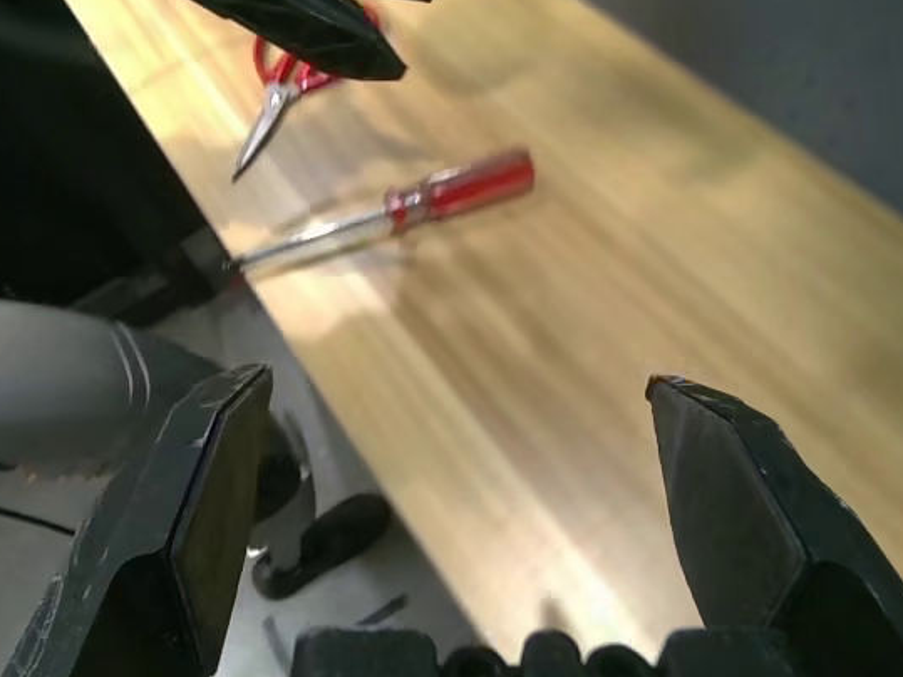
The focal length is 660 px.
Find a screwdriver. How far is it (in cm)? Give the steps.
Location: (448, 193)
Endpoints: (232, 267), (532, 165)
Size in the image = sqrt((532 - 232)**2 + (267 - 165)**2) = 317 px
Actual size ~ 17.9 cm
Distance = focal length * actual size / size in the image = 660 * 17.9 / 317 = 37.3 cm
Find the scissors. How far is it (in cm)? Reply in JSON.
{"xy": [288, 79], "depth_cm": 44.8}
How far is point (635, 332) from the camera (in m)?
0.326
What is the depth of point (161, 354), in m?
0.440
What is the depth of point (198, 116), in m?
0.443
